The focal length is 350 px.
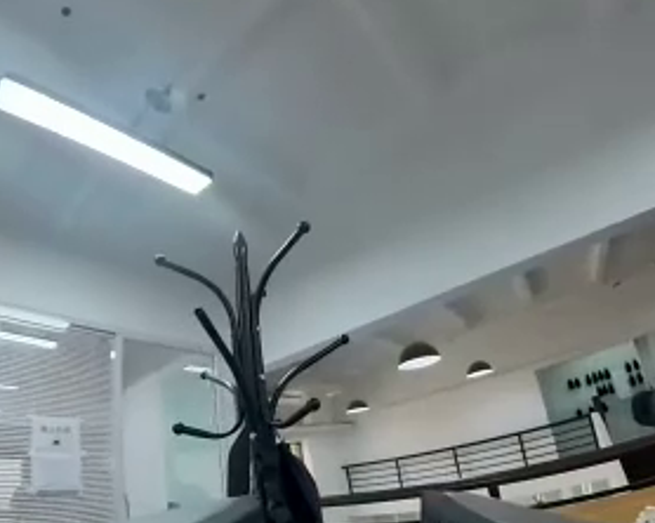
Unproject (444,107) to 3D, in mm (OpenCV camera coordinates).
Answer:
(938, -1296, 2796)

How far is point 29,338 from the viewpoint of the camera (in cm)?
197.7

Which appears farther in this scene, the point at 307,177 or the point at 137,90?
the point at 307,177

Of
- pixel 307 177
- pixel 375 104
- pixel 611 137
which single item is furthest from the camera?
pixel 307 177

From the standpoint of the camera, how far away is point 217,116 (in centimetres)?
264.1

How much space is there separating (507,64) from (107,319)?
3687 mm

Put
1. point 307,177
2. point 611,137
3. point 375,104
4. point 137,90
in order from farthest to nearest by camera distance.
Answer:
point 307,177
point 375,104
point 137,90
point 611,137

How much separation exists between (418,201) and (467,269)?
726 millimetres

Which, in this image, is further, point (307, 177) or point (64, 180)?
point (307, 177)

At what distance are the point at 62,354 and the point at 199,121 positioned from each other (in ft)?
6.443

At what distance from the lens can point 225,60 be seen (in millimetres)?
2323

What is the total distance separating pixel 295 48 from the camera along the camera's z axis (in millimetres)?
2346

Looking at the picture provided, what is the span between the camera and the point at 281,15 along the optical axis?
2.150m

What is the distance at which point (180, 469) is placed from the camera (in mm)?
2524

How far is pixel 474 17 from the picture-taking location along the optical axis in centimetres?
223.9

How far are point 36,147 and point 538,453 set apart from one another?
8.003 m

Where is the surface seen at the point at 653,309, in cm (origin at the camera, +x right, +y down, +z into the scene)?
(584.2, 65.0, 491.1)

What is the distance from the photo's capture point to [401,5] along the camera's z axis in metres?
2.174

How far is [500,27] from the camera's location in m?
2.288

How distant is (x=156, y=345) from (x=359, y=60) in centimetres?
274.2

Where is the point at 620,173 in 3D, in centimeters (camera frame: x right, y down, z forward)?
(177.9, -61.2, 180.4)

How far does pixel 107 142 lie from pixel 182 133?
109.7cm

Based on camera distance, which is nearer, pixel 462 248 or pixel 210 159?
pixel 462 248
